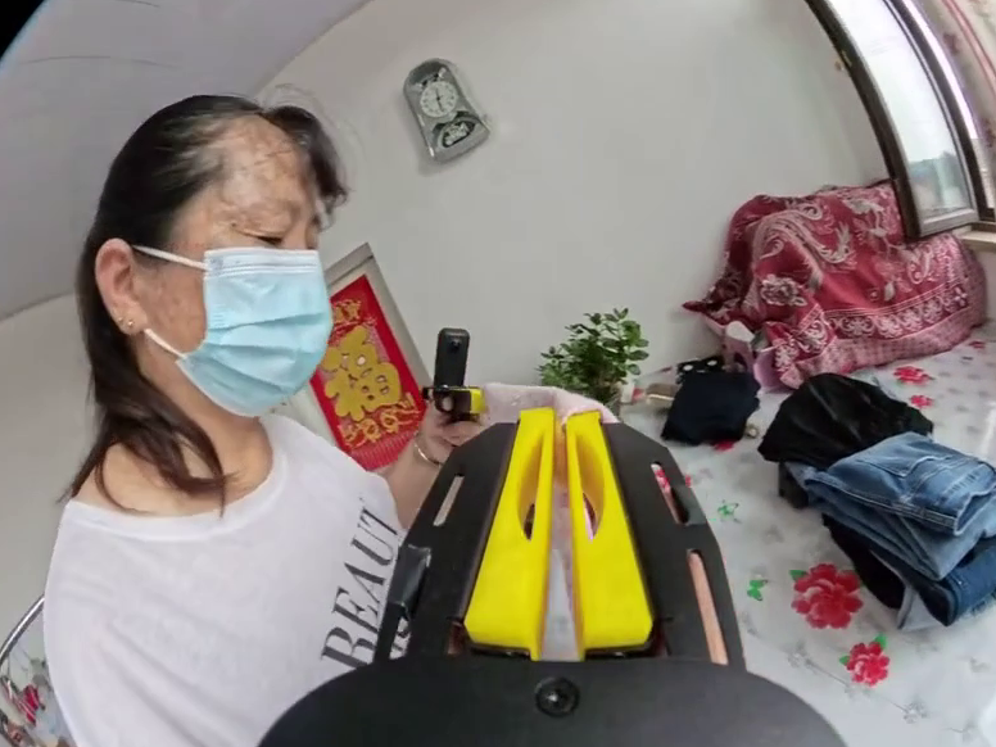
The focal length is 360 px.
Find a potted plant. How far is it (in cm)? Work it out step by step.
Pixel: (600, 352)
Edges: (565, 339), (639, 368)
Size in pixels = sqrt((639 - 565)^2 + (368 - 339)^2) = 79 px
Real size: about 28.1 cm
Distance from the camera = focal length * real size / size in pixels = 360 * 28.1 / 79 = 128.1 cm
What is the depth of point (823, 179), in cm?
116.8
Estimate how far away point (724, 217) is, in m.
1.335
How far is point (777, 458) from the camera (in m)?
0.818
